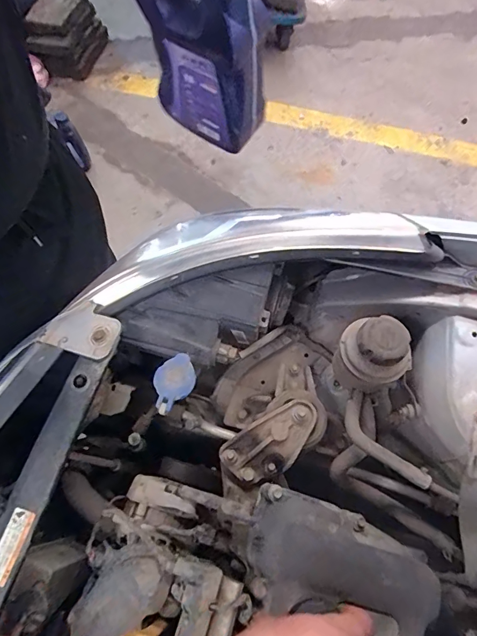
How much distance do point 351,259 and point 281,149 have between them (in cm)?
134.0

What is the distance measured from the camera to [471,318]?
507mm

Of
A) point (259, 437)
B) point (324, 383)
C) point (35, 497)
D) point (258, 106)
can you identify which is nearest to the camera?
point (35, 497)

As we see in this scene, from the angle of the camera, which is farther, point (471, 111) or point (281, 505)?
point (471, 111)

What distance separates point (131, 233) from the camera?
1483 mm

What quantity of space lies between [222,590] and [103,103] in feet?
6.202

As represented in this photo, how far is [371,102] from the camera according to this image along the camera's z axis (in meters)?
1.822

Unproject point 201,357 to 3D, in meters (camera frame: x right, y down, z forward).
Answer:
(-0.053, 0.057, 0.588)

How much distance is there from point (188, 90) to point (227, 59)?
0.119 meters

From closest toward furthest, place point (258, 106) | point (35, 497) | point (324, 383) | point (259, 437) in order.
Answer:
point (35, 497) < point (259, 437) < point (324, 383) < point (258, 106)

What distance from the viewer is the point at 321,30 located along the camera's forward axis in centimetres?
196.5

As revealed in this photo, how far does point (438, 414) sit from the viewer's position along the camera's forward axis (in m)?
0.489

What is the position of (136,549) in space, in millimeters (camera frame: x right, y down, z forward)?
(-120, 272, 478)

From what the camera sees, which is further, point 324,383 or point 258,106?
point 258,106

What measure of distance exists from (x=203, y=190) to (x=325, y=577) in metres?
1.445

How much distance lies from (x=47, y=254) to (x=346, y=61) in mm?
1812

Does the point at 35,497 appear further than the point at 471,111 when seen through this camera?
No

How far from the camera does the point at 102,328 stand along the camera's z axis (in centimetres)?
55.3

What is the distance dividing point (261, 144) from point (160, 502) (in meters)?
1.538

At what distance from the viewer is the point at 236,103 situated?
67.4 centimetres

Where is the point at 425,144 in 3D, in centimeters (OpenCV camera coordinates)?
(76.3, -70.8, 167.2)

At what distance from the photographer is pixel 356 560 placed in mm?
445

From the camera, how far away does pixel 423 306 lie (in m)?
0.532
